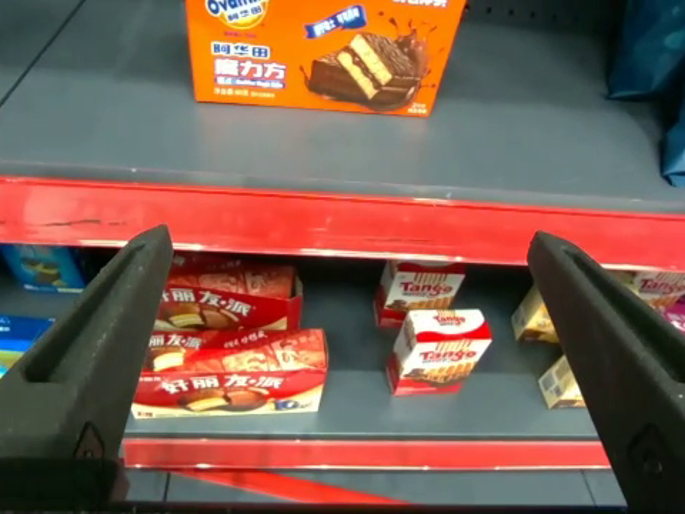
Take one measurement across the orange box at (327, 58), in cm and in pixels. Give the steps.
True span ~ 17.7 cm
Edge pixels: (191, 58), (447, 58)
Span in pixels = 447 - 191 = 256 px
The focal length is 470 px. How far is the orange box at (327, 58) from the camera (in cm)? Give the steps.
Distance = focal length * true span / span in pixels = 470 * 17.7 / 256 = 32.5 cm
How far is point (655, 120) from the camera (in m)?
0.397
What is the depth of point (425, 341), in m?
0.564
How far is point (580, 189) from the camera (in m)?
0.317
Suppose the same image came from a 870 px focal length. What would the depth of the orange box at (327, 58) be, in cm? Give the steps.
Distance = focal length * true span / span in pixels = 870 * 17.7 / 256 = 60.2 cm
